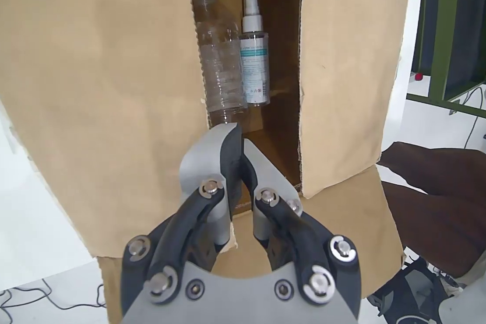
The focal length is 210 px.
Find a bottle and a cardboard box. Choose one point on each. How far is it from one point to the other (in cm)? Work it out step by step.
Bottle: at (254, 51), depth ≈ 26.7 cm
Cardboard box: at (81, 15), depth ≈ 10.6 cm
Difference in the image plane ≈ 11.4 cm
Depth difference = 26.7 - 10.6 = 16.1 cm
Straight-line distance = √(difference in the image plane² + depth difference²) = √(11.4² + 16.1²) = 19.7 cm
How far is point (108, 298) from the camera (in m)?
0.16
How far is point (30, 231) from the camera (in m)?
0.29
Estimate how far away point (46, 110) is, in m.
0.12
